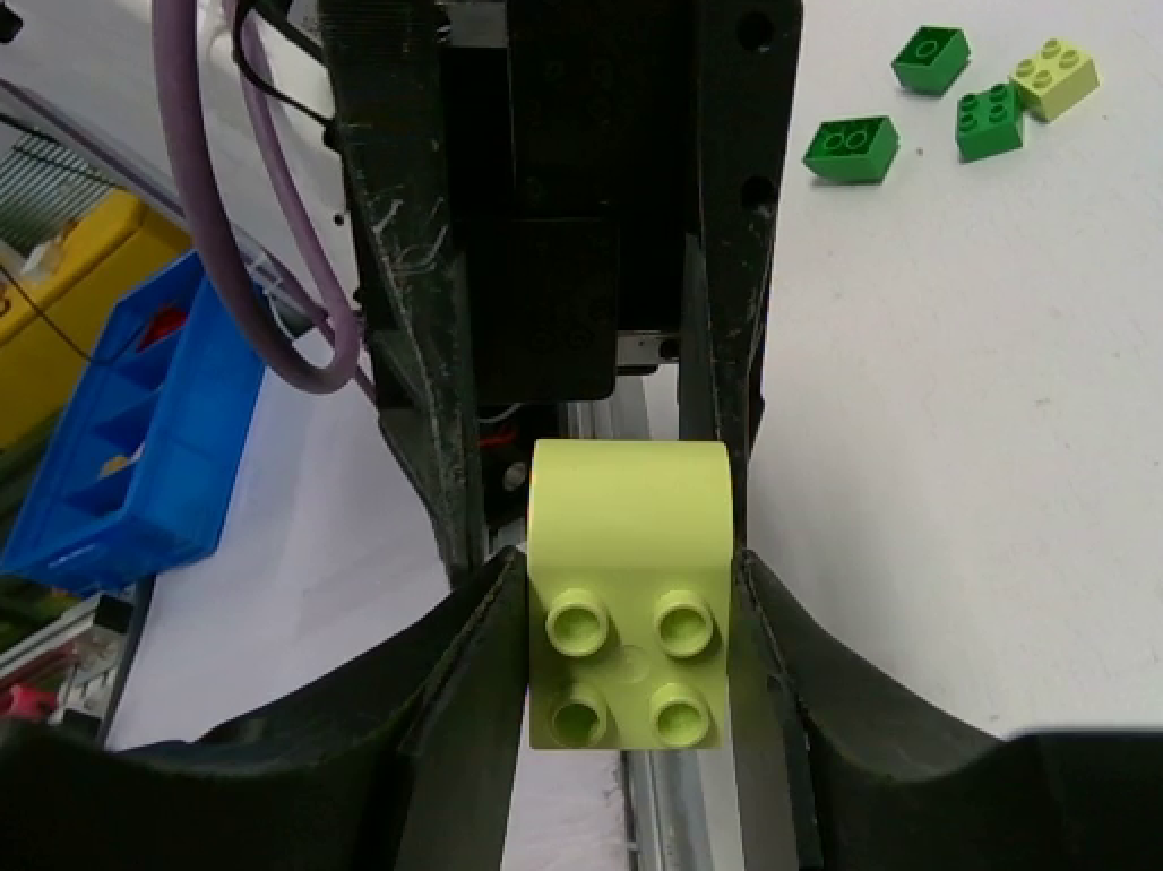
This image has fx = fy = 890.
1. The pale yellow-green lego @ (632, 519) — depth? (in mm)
137mm.
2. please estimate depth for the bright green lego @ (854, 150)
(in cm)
52.3cm.
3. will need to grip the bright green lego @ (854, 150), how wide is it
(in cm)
5.4cm.
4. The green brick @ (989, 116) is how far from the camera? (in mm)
475mm.
